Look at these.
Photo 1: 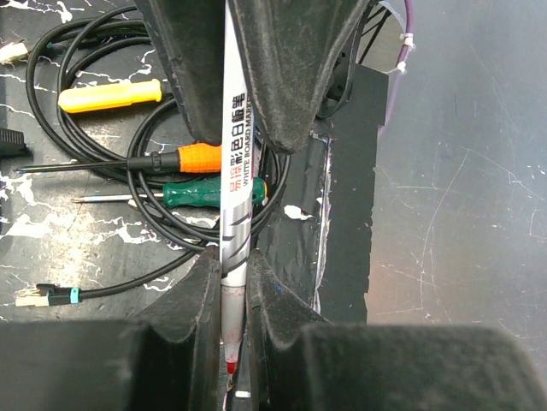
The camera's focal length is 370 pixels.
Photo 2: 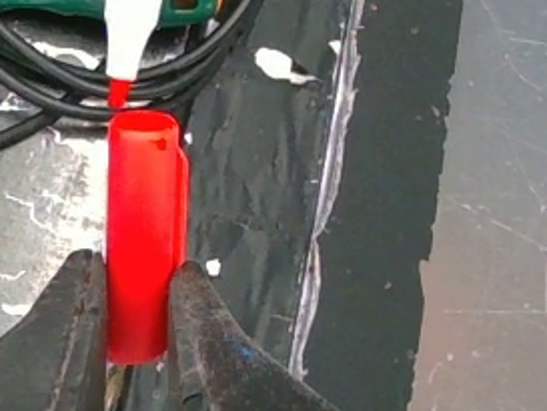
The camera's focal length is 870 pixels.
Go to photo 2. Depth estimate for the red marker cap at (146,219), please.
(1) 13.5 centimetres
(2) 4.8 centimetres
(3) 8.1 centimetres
(1)
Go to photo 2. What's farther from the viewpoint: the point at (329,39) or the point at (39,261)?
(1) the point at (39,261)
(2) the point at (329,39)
(2)
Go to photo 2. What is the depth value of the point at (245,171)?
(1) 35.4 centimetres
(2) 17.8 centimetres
(1)
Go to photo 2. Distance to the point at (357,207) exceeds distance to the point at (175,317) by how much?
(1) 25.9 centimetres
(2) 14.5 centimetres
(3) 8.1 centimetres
(1)
